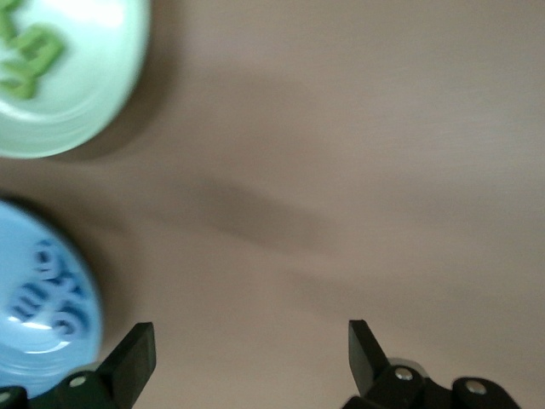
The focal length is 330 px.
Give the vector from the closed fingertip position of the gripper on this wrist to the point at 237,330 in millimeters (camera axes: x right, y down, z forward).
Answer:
(-21, 47, 120)

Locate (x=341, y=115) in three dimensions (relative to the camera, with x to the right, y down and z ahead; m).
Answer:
(0.045, -0.061, 0.224)

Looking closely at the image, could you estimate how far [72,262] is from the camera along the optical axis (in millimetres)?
244

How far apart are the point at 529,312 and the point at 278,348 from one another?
198 mm

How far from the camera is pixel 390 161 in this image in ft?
0.750

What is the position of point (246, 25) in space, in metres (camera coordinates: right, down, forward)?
(-0.018, -0.118, 0.214)

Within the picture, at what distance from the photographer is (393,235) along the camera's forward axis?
0.243 m

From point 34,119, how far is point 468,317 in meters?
0.357

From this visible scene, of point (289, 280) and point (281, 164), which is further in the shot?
point (289, 280)

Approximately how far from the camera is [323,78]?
0.716ft

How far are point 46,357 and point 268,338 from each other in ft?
0.633

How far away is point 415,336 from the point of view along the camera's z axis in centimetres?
26.5

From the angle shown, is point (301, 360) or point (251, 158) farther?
point (301, 360)

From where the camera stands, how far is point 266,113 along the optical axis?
0.229 meters

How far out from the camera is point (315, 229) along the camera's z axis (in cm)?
24.9

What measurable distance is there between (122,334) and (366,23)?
0.316 metres

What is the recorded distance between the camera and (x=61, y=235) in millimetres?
271

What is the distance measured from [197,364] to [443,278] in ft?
0.735

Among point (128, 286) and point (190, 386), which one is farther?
point (190, 386)

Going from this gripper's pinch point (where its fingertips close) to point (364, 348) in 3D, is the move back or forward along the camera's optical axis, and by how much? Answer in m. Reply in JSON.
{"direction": "back", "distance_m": 0.041}

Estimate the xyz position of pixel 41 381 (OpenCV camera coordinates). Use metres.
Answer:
(-0.201, 0.151, 0.281)

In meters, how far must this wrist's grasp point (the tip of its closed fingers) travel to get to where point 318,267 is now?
0.105

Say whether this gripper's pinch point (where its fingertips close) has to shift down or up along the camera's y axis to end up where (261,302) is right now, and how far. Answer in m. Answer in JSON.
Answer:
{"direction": "down", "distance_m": 0.021}

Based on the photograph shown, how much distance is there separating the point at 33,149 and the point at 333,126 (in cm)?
20.4

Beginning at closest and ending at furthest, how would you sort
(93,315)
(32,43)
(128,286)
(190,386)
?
(32,43)
(93,315)
(128,286)
(190,386)

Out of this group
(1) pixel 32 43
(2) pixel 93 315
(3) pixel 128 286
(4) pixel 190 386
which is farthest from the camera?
(4) pixel 190 386

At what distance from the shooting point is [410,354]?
0.268 meters
